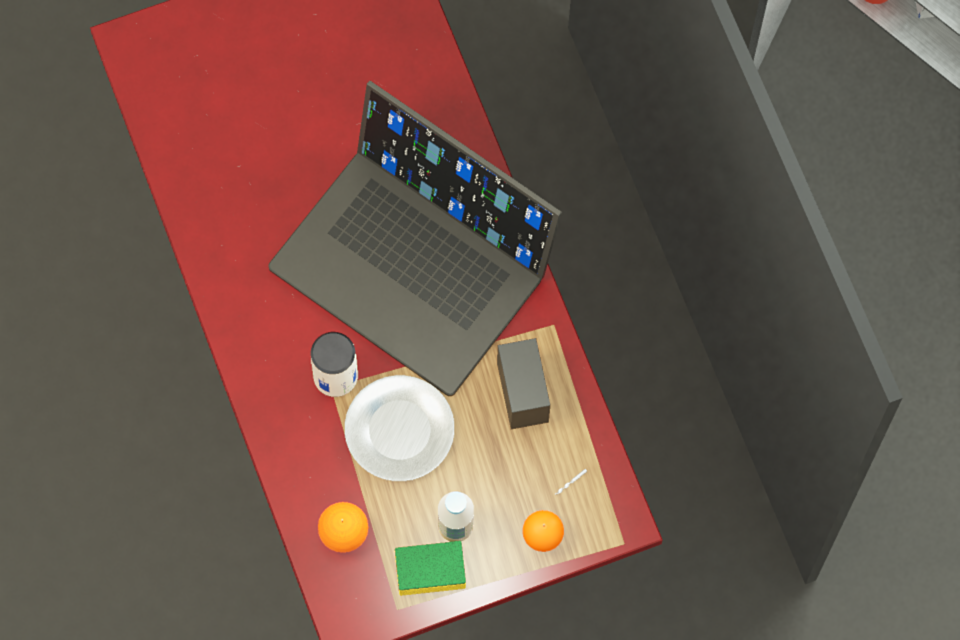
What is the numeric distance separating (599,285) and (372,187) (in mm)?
821

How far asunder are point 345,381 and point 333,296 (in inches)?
6.40

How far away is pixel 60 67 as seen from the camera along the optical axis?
223.12 inches

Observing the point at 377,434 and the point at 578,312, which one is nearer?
the point at 377,434

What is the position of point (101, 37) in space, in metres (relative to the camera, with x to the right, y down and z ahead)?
(-0.590, -0.440, 4.919)

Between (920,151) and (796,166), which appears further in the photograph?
(920,151)

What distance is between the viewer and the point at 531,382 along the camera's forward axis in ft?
15.270

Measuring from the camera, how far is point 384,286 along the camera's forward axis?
478.3 centimetres

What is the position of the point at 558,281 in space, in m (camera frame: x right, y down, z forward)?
(0.138, -0.068, 5.550)

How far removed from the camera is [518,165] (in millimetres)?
5617

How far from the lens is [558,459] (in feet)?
15.462

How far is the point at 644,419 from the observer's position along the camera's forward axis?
5.472 metres

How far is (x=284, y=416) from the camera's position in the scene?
4.730 metres

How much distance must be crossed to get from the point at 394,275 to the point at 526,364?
0.884 feet

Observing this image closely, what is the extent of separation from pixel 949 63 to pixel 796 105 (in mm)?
289

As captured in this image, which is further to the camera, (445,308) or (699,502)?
(699,502)

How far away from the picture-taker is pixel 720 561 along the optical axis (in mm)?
5394
